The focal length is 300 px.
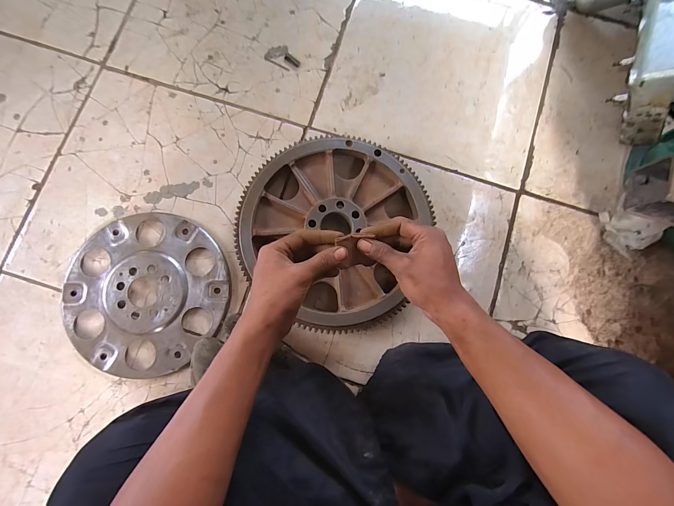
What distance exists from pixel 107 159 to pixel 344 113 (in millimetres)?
434

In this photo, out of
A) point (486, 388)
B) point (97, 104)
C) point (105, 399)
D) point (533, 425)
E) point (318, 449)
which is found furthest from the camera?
point (97, 104)

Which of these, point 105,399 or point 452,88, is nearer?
point 105,399

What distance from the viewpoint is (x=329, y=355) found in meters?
0.495

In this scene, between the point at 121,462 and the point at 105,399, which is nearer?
the point at 121,462

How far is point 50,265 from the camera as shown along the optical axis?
0.510 meters

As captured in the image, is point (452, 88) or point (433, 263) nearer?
point (433, 263)

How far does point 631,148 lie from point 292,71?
634 millimetres

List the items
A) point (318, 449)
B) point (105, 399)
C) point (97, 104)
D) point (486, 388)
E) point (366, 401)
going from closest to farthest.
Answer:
point (486, 388) < point (318, 449) < point (366, 401) < point (105, 399) < point (97, 104)

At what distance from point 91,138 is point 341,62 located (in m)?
0.478

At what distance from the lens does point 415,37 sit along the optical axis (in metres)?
0.572

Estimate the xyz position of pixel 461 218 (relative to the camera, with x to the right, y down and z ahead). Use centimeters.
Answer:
(22.1, -6.2, 53.5)

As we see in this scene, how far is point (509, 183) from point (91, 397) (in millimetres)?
791

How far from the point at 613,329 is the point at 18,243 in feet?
3.373

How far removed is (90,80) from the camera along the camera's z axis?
1.830ft

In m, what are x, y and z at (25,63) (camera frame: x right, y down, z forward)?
(-0.569, -0.346, 0.549)

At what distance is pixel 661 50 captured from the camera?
0.413 meters

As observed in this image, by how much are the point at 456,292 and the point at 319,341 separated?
261 mm

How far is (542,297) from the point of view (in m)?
0.519

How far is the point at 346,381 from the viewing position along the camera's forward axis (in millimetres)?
489

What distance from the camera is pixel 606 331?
51.2 centimetres

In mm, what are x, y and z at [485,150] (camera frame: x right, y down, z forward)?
(273, -188, 551)

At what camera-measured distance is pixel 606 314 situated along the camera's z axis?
1.692ft
